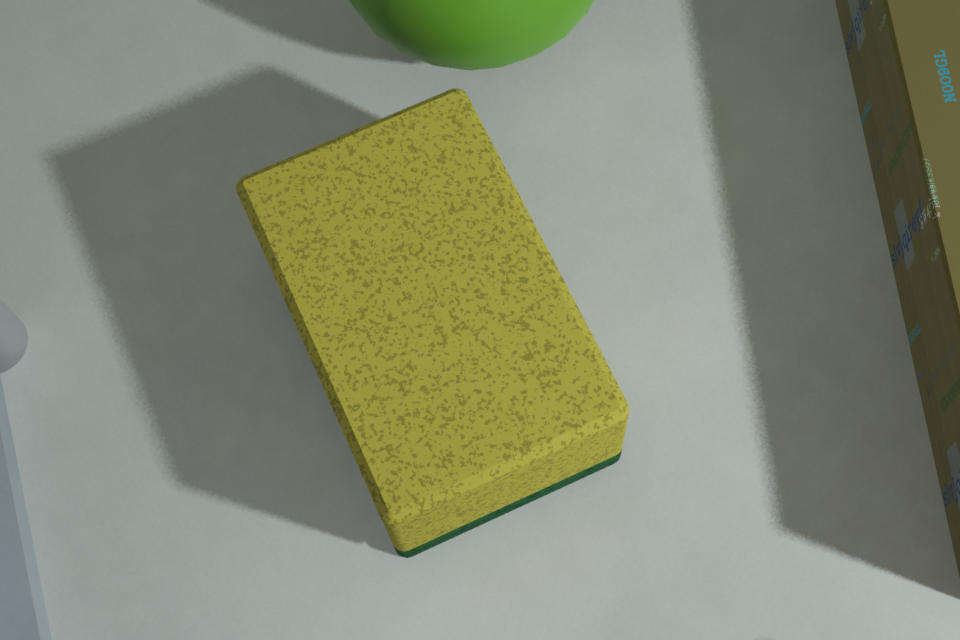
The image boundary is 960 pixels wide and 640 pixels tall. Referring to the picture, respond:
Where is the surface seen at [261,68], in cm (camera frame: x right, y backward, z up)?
(-5.5, -37.1, 6.4)

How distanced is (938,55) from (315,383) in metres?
0.16

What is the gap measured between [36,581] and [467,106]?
142mm

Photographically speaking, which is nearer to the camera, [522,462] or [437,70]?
[522,462]

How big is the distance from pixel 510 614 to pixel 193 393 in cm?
9.0

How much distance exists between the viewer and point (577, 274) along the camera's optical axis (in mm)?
348

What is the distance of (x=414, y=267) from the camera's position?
1.018 ft

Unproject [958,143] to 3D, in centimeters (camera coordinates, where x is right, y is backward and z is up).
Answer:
(10.3, -31.6, 3.8)

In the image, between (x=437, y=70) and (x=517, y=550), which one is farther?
(x=437, y=70)

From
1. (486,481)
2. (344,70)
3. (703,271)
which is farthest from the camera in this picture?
(344,70)

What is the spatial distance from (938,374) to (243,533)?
6.19 inches

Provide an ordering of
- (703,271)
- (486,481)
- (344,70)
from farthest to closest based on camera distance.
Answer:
(344,70) > (703,271) > (486,481)

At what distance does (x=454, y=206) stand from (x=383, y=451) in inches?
2.21

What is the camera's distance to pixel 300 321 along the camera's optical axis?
30.8cm

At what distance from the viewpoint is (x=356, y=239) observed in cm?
31.3

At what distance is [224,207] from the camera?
358mm

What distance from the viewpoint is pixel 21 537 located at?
1.058 feet

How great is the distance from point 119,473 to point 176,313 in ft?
0.13

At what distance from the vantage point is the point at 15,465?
33.5 cm

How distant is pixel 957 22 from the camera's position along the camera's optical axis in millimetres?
326

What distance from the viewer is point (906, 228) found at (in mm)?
330

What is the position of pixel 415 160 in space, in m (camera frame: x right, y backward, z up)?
(-0.014, -0.319, 0.035)

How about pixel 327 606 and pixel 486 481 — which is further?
pixel 327 606
